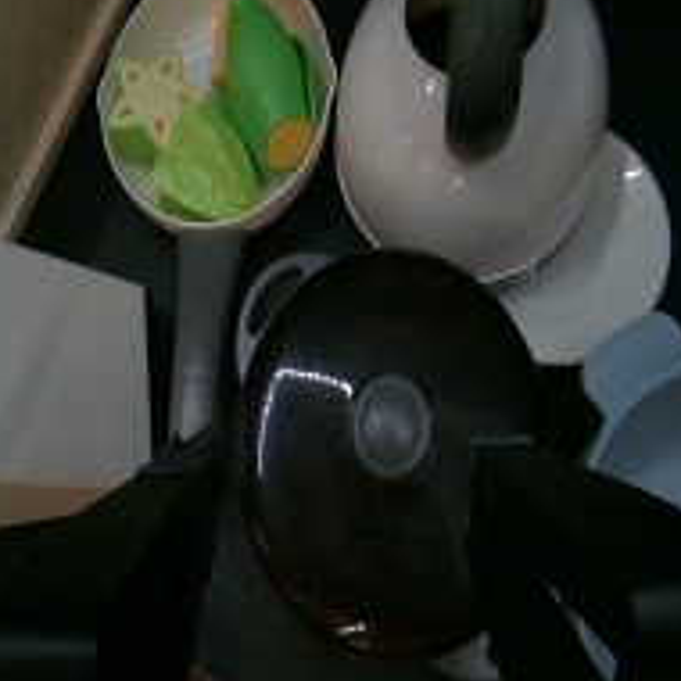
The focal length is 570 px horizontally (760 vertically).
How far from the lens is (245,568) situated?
252 mm

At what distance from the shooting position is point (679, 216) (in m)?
0.27

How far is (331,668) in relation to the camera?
0.787ft

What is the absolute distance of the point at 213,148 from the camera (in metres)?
0.26

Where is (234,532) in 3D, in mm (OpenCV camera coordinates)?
(-49, 66, 255)

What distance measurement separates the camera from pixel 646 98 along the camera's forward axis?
28.3 centimetres

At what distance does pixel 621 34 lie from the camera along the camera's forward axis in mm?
292

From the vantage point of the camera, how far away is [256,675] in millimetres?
241

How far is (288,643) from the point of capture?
0.24 meters

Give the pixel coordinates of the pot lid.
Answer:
[385,453]

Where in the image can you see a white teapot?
(474, 77)

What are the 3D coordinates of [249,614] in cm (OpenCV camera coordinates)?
(-4.1, 9.2, 24.7)
